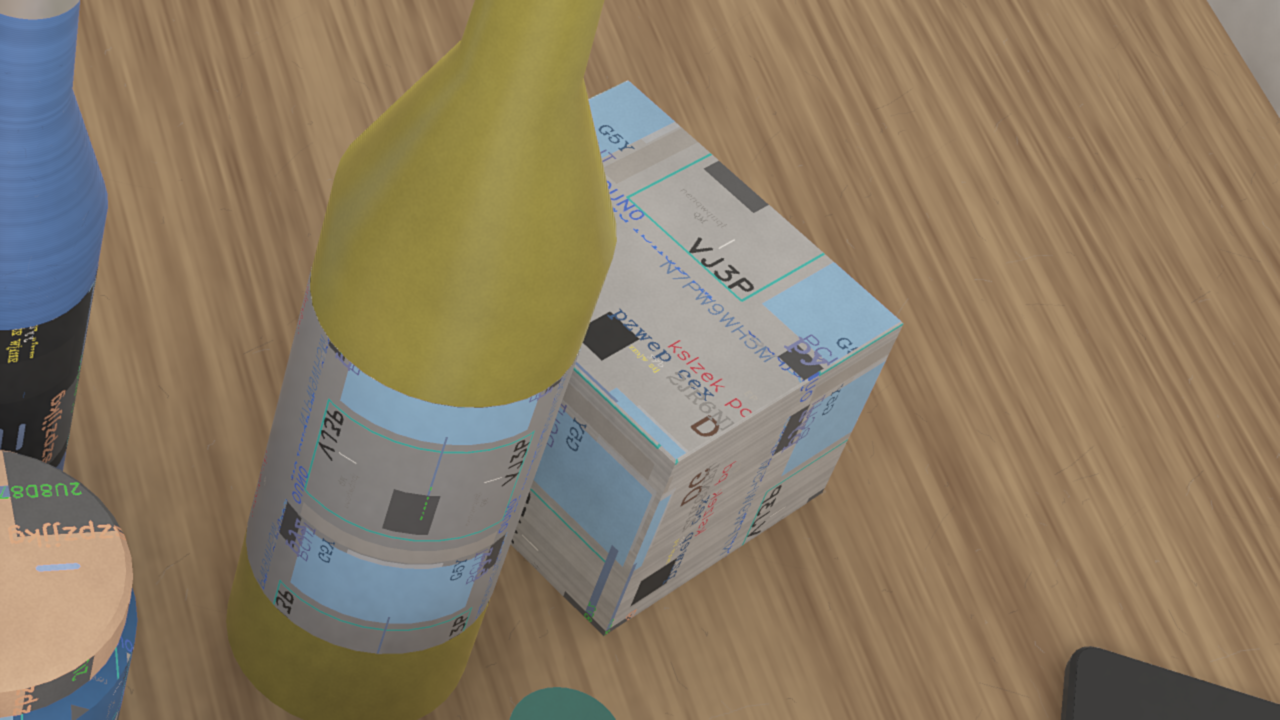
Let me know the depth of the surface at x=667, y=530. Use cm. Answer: Approximately 85.6 cm.
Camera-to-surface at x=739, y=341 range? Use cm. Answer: Somewhere near 86.0 cm.
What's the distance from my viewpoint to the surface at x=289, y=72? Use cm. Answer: Around 102.2 cm.
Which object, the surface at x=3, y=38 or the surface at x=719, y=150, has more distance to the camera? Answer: The surface at x=719, y=150 sits farther back.
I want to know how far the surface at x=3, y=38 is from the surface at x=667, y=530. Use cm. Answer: My estimate is 26.9 cm.
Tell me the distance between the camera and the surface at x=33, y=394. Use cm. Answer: It's about 77.7 cm away.
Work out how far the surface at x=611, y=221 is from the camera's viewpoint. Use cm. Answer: Depth: 72.5 cm.
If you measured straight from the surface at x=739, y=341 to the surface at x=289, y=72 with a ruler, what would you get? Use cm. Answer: The distance is about 24.9 cm.
